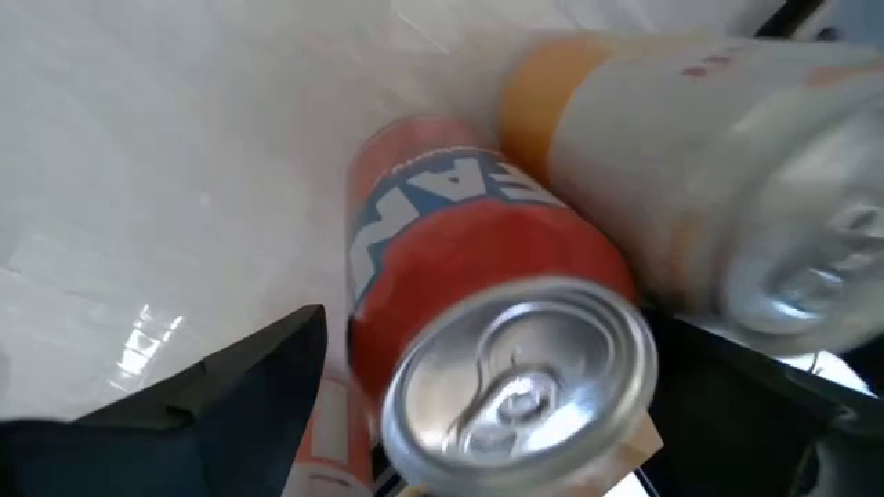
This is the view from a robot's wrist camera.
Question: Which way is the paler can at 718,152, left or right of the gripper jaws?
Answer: Right.

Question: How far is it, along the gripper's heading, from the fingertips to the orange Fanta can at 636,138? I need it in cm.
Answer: 1.3 centimeters.

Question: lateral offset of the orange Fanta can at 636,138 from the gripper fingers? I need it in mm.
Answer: 36 millimeters right.

